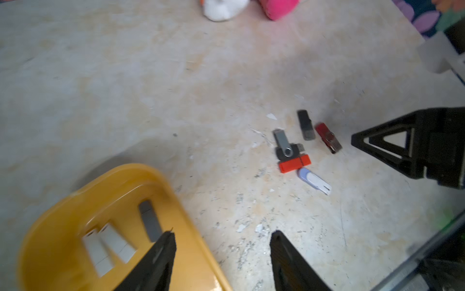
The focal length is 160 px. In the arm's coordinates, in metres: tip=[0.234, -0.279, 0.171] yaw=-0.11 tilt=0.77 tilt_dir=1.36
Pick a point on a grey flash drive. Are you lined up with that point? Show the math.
Grey flash drive: pixel (150, 220)
Spot straight below the gripper: (216, 214)
Gap right in the image ~ -0.094 m
Gap up in the image ~ -0.007 m
Image right, in the arm's axes = (cos(yaw), sin(yaw)) = (cos(-0.11), sin(-0.11)) = (0.994, -0.110)
Image up, in the arm's axes = (-sin(yaw), cos(yaw)) = (0.110, 0.994)
Move = gap right * image right + gap up * image up = -0.094 * (0.994, -0.110) + (-0.007) * (0.110, 0.994) = (-0.094, 0.003) m
New position = tip + move = (0.234, -0.279) + (-0.094, 0.003) = (0.140, -0.276) m
Distance to move = sqrt((-0.094)**2 + 0.003**2) = 0.094 m
Lined up (within 0.02 m)? 0.094 >= 0.02, so no
